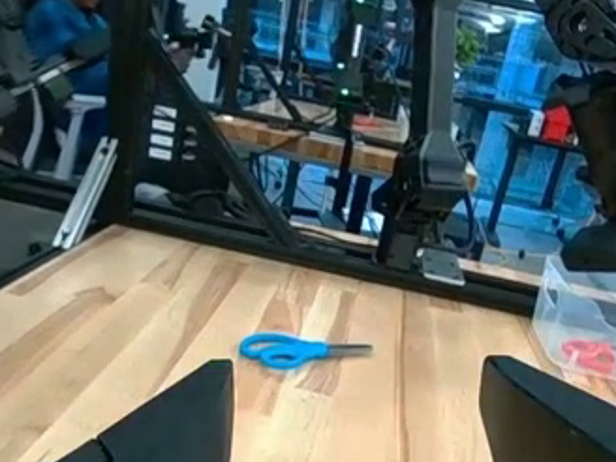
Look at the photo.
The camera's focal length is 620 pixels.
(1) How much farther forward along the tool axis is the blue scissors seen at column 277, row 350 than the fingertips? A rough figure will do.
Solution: 39 cm
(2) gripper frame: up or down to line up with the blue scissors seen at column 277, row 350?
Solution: down
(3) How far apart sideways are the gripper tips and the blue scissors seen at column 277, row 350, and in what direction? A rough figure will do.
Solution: left by 5 cm
